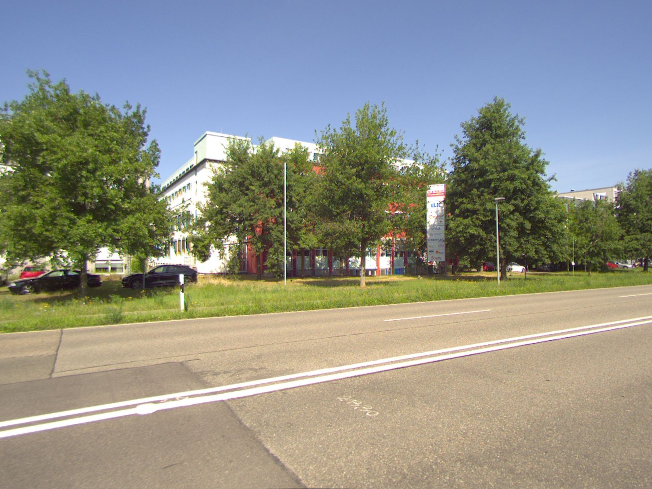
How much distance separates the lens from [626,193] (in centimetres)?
4881

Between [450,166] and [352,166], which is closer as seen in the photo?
[352,166]

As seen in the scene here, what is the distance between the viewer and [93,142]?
1627 cm

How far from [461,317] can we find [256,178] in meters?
28.4

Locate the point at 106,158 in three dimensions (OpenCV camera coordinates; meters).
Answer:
(-9.30, -3.51, 16.83)

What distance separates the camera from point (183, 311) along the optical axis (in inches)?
412

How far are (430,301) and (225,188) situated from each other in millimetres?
26438

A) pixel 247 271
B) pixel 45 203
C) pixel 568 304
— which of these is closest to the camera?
pixel 568 304

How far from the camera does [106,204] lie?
15.1 m

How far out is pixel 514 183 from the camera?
29.5 metres

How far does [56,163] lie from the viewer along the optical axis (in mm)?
13867

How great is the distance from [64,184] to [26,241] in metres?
2.42

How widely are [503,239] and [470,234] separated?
7.55 ft

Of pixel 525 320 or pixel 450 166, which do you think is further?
pixel 450 166

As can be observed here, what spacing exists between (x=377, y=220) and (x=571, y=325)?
51.0ft

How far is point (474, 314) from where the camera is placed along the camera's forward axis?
31.8ft

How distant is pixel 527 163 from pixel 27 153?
31.0 metres

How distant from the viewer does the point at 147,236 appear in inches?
682

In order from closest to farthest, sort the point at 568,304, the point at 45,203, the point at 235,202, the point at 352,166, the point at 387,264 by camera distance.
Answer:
the point at 568,304 → the point at 45,203 → the point at 352,166 → the point at 235,202 → the point at 387,264

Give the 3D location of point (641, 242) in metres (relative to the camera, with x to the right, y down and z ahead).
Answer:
(36.18, -0.23, 46.99)

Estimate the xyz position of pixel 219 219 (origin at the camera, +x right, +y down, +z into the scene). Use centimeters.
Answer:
(-904, -204, 3379)

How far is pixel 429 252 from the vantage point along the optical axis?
42970 mm
